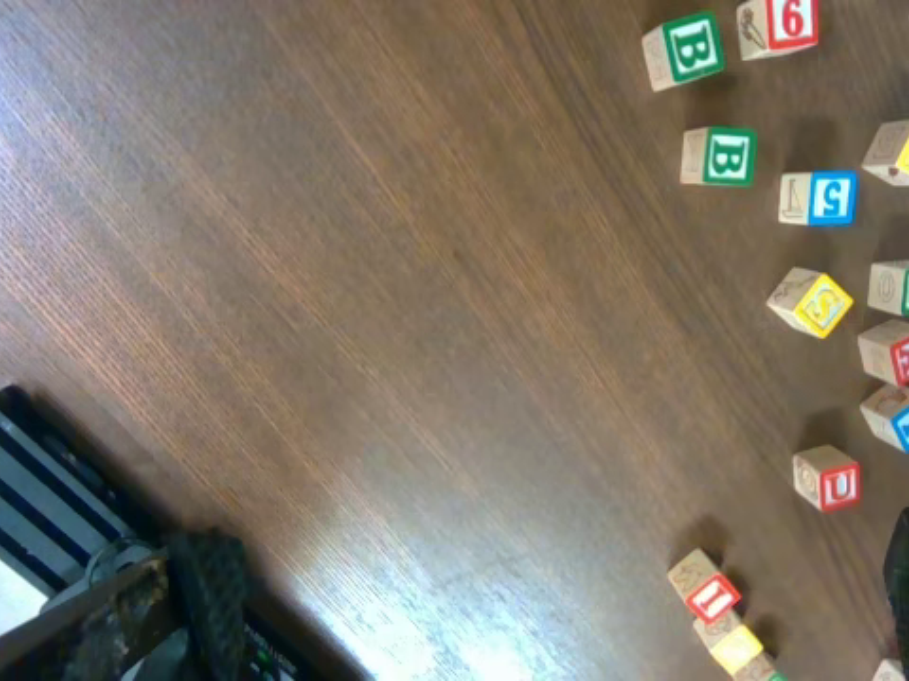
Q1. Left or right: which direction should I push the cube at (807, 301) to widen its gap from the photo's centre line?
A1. Right.

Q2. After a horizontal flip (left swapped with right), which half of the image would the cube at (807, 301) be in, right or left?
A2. Left.

